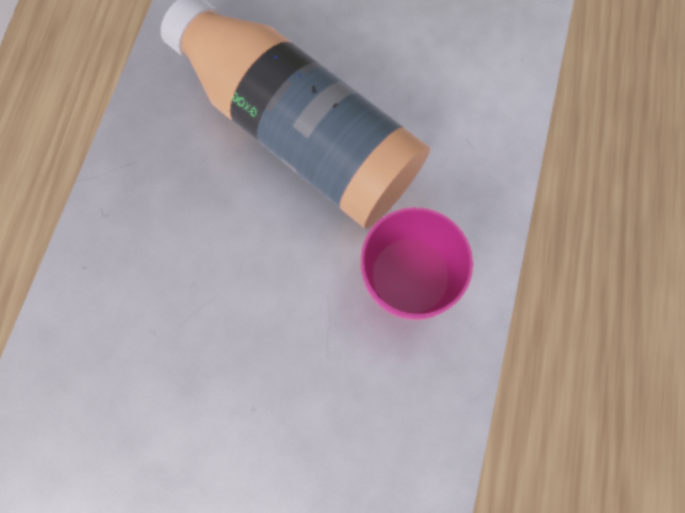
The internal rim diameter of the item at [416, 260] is 47 millimetres.
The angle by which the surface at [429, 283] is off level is 0 deg.
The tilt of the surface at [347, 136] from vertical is 83 deg.
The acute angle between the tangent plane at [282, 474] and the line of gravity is 90 deg.
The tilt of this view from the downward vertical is 13 deg.
